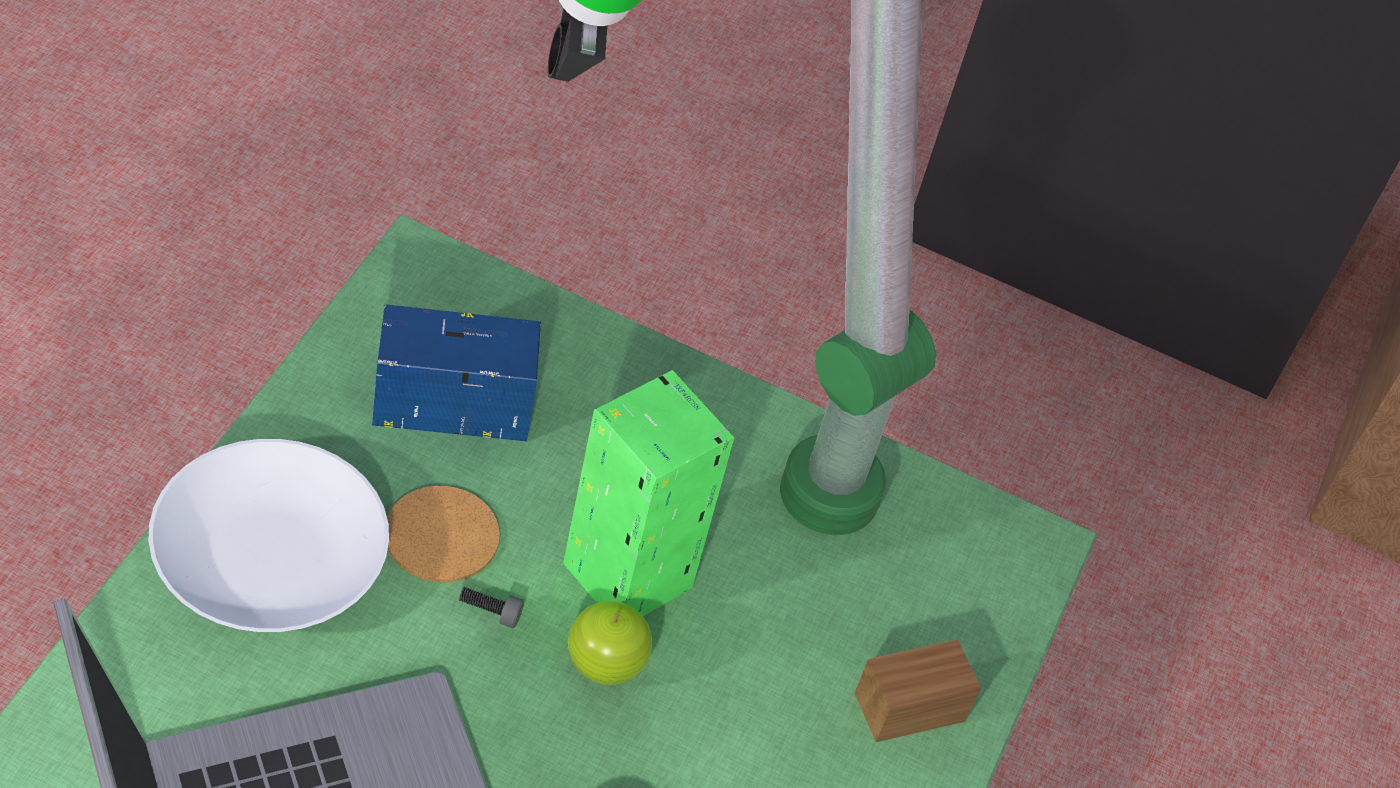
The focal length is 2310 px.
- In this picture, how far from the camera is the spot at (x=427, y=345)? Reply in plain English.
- 178 cm from the camera.
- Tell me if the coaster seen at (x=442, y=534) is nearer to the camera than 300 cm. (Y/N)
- Y
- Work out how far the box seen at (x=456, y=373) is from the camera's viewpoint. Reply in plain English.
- It's 177 cm away.
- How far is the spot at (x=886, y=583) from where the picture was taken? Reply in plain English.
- I'd say 181 cm.
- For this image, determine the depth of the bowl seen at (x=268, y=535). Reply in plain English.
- About 174 cm.
